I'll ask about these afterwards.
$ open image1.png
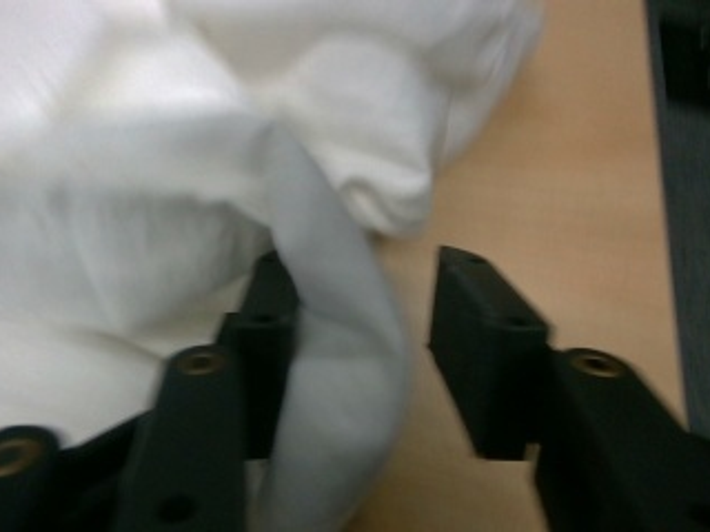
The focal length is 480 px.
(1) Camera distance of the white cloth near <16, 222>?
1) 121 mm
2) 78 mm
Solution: 1
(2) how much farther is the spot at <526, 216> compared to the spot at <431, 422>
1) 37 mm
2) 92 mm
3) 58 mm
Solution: 1
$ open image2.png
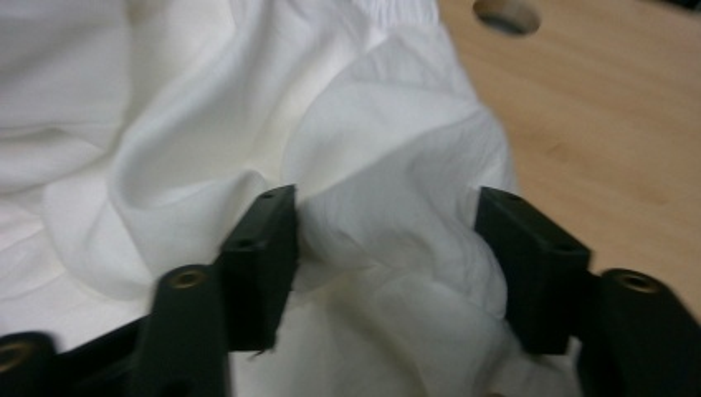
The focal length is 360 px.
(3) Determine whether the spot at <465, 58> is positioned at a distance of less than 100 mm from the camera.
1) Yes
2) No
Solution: 2
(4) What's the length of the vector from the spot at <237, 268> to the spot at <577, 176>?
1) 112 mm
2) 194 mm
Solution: 2
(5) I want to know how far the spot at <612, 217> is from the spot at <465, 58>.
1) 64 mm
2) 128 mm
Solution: 2
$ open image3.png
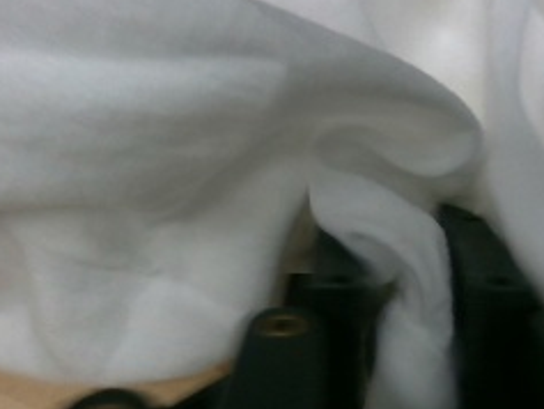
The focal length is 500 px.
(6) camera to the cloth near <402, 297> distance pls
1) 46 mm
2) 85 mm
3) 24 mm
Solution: 2
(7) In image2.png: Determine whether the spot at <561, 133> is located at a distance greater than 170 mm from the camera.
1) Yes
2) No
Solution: 1
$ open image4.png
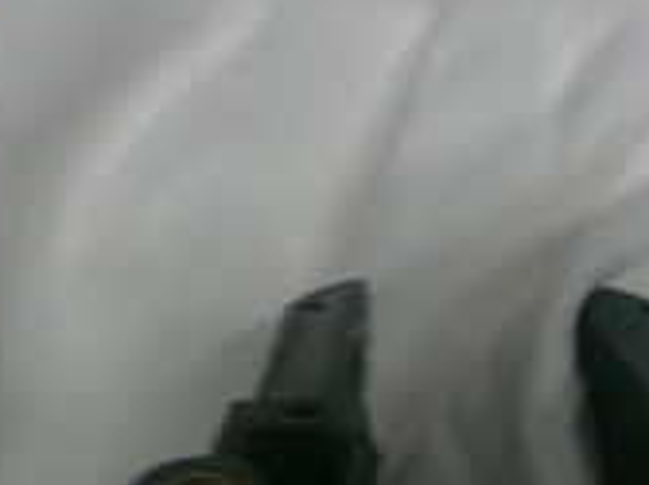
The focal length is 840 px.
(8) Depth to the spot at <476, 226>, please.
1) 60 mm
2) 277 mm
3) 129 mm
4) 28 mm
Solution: 3
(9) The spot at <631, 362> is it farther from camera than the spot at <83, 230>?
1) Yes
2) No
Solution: 2
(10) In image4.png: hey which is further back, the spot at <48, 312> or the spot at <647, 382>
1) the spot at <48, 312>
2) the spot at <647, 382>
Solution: 1
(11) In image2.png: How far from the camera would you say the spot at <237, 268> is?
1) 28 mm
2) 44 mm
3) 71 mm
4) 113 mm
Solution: 3
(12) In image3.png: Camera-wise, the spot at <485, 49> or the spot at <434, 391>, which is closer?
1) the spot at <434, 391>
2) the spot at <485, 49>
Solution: 1
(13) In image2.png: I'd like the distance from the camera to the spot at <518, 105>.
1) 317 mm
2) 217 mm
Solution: 2
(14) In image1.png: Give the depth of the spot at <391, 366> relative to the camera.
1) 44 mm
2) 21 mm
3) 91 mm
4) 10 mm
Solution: 3
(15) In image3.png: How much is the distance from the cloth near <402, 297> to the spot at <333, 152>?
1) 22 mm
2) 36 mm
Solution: 2
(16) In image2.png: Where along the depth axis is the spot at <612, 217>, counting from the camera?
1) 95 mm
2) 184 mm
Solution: 2
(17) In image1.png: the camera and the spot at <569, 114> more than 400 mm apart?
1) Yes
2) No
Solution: 2
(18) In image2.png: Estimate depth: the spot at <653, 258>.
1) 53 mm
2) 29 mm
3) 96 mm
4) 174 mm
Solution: 4
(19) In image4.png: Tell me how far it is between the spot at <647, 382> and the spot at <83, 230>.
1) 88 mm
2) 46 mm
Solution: 1
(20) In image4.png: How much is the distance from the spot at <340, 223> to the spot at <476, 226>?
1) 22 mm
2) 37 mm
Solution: 1
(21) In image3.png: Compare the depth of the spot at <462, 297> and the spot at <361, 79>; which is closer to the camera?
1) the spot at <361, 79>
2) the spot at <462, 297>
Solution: 2
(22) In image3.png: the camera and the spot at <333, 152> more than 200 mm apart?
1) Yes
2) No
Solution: 2
